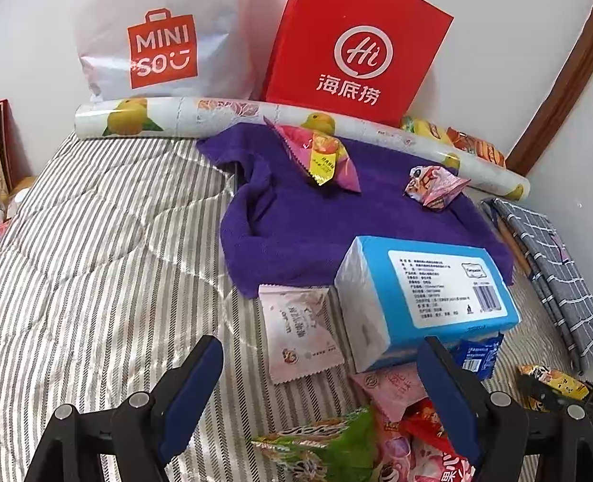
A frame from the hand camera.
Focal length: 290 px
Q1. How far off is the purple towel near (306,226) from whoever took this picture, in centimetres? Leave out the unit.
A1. 29

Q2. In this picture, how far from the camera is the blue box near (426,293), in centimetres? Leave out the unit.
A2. 19

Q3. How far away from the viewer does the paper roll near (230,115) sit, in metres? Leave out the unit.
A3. 0.34

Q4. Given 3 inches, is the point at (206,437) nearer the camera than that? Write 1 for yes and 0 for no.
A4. 0

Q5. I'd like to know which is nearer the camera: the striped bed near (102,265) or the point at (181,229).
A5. striped bed near (102,265)

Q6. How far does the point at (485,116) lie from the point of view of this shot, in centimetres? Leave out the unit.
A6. 57

